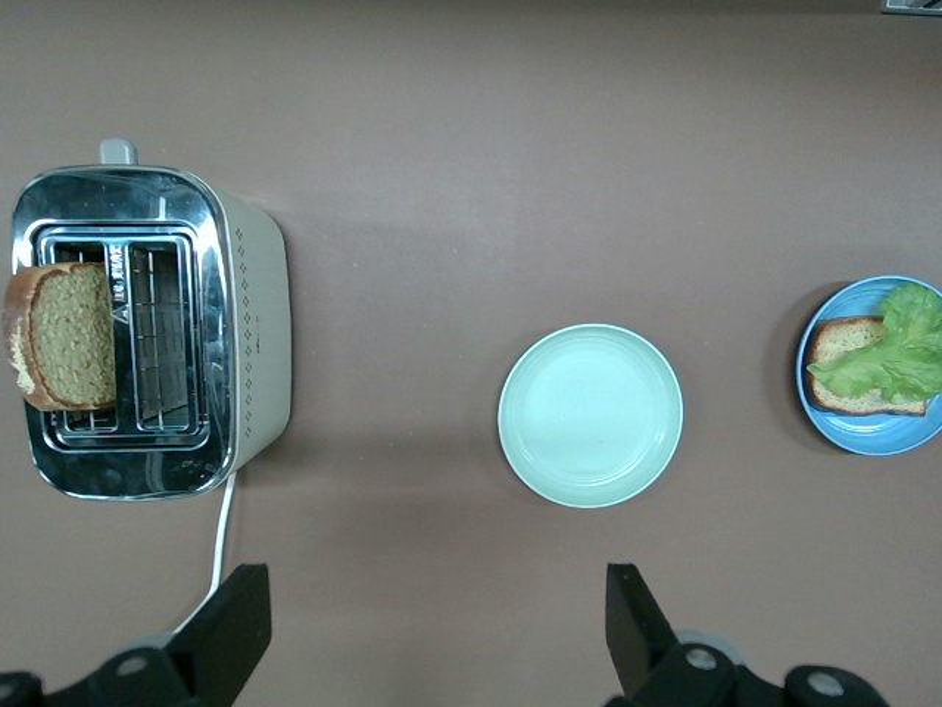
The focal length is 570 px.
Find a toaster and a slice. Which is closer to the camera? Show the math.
Toaster: at (252, 338), depth ≈ 46.4 cm
Slice: at (66, 332), depth ≈ 39.6 cm
Depths: 39.6 < 46.4
Closer: slice
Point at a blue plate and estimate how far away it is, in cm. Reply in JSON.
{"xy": [869, 436], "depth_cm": 63.4}
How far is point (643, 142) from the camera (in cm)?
60.4
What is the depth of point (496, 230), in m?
0.604
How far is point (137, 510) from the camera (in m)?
0.609
